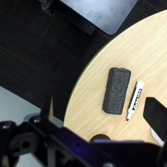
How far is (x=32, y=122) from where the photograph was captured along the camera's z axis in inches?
4.27

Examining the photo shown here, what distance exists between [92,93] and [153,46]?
0.668 ft

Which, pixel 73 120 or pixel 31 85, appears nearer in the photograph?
pixel 73 120

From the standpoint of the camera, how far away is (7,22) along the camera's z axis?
107.6 cm

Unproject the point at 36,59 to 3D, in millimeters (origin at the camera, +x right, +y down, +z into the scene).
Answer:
(-322, -168, 1152)

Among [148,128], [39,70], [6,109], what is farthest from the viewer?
[39,70]

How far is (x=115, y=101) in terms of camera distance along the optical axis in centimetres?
46.7

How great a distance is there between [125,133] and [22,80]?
2.859 feet

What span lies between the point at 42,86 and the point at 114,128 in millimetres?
789

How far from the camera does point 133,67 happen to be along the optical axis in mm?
481

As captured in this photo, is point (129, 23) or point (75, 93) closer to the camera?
point (75, 93)

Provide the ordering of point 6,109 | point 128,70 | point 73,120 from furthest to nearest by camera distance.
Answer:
point 6,109, point 73,120, point 128,70

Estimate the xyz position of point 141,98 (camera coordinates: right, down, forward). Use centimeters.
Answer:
(16.3, 4.4, 50.4)

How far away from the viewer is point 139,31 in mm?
462

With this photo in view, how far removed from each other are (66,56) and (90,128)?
2.473 feet

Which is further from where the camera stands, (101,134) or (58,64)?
(58,64)

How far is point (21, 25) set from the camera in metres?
1.09

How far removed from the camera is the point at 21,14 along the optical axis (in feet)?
3.53

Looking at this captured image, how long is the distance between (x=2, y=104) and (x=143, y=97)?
76.9 centimetres

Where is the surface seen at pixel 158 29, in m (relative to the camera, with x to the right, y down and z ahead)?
(0.193, -0.140, 0.467)

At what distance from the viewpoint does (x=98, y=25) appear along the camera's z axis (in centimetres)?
43.7

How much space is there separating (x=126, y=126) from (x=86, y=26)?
0.75 meters

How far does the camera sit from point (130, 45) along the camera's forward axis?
46.7 centimetres
